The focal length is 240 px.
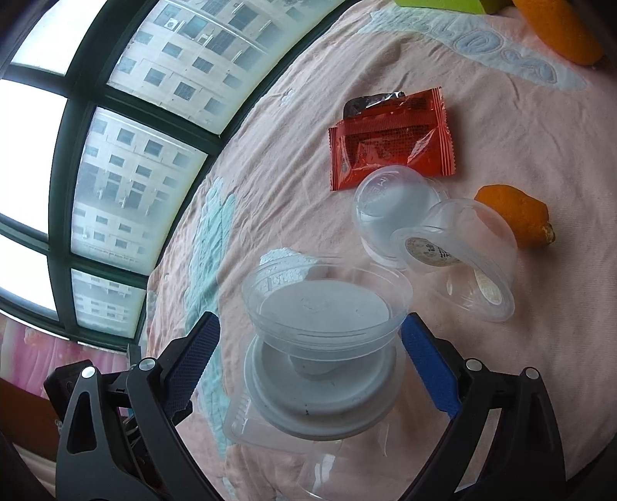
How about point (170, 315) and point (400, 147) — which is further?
point (170, 315)

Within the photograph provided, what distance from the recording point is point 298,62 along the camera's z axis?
0.390 metres

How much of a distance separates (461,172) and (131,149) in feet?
2.234

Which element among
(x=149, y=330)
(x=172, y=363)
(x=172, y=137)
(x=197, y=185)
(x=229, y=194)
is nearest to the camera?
(x=172, y=363)

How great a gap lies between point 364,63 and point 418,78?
0.103 meters

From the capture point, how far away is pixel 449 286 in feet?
0.387

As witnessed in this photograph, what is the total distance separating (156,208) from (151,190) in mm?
67

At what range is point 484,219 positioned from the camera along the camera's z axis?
0.074 meters

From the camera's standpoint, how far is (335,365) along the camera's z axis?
0.101 meters

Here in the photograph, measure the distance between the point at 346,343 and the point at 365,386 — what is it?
0.023 m

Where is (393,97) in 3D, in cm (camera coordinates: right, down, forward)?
(6.8, -12.4, 15.7)

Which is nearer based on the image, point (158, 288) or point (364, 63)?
point (364, 63)

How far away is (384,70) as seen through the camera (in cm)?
20.2

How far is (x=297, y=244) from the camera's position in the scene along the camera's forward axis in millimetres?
226

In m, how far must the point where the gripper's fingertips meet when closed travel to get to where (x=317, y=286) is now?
0.016

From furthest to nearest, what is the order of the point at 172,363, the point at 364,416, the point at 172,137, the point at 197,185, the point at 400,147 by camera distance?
the point at 197,185 → the point at 172,137 → the point at 400,147 → the point at 364,416 → the point at 172,363

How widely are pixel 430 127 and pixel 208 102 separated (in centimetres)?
55.0

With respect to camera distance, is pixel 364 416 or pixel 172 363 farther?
pixel 364 416

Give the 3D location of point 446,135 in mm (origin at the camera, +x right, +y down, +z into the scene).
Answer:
(93, -78, 131)

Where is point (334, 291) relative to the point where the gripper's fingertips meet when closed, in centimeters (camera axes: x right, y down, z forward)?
(1.2, -1.3, 0.0)

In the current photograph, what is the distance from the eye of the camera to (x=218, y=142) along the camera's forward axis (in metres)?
0.533

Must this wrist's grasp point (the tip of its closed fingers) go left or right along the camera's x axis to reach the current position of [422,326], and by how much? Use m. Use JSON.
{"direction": "right", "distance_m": 0.049}

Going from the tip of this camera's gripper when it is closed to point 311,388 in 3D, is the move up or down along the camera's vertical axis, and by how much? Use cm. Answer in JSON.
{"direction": "down", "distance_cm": 2.8}

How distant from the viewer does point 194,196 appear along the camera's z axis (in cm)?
55.2

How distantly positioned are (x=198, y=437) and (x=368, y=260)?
41.0cm

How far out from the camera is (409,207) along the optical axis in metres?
0.128

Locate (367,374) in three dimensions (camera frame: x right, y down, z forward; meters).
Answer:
(0.026, 0.058, 0.097)
